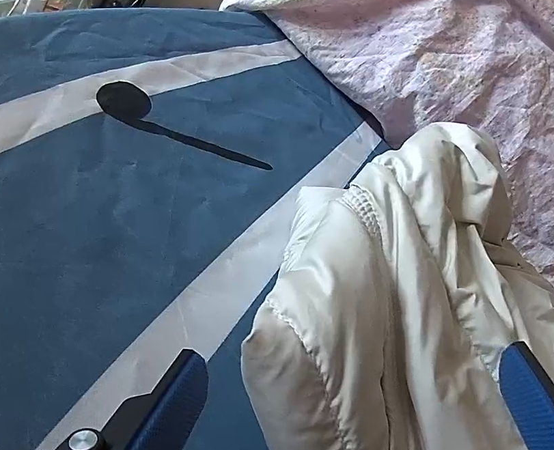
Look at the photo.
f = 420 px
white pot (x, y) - not in the image
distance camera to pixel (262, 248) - 24 cm
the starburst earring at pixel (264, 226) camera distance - starburst earring not found
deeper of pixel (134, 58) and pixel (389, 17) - pixel (389, 17)
